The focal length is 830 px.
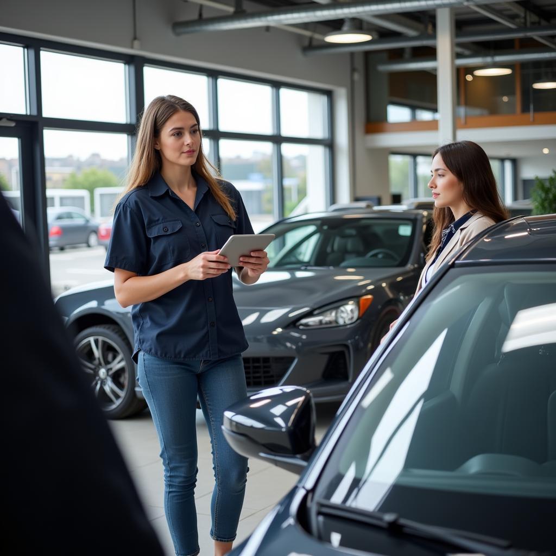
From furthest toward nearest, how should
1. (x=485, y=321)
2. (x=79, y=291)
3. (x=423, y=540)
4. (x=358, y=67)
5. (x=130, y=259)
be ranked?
(x=358, y=67) → (x=79, y=291) → (x=130, y=259) → (x=485, y=321) → (x=423, y=540)

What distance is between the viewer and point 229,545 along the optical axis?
9.37 ft

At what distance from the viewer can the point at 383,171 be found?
1572cm

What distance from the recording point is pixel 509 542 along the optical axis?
4.20 ft

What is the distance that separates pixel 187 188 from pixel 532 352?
131cm

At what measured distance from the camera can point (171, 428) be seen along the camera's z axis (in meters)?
2.68

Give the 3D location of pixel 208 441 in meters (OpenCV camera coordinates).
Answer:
(-0.42, 0.99, 5.04)

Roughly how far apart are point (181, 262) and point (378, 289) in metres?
2.64

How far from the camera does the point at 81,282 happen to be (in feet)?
32.2

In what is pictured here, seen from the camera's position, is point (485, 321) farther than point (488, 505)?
Yes

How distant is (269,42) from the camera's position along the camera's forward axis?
12.4 meters

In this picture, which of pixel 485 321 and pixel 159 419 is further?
pixel 159 419

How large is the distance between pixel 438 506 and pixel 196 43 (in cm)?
1013

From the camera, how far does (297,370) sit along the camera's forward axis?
15.8ft

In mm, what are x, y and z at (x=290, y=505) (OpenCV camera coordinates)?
(22, 400, 1465)

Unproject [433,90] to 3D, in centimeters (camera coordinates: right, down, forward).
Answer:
(290, -351, 1559)

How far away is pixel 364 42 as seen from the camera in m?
12.1

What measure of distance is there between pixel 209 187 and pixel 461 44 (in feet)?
42.2

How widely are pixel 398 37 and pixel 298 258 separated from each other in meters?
7.70

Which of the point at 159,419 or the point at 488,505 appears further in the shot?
the point at 159,419

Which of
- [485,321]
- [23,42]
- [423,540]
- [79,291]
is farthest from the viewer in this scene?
[23,42]

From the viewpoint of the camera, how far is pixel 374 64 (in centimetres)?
1516

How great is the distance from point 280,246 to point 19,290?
6016mm
